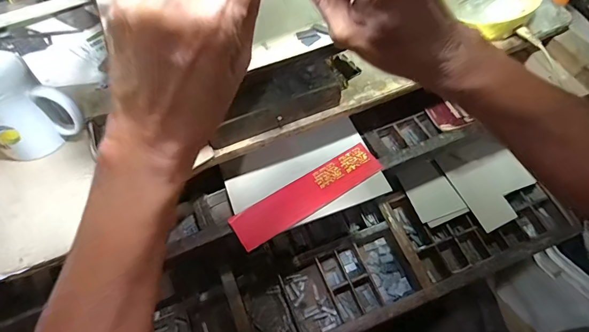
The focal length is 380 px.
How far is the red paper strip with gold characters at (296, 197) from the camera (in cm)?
51.3
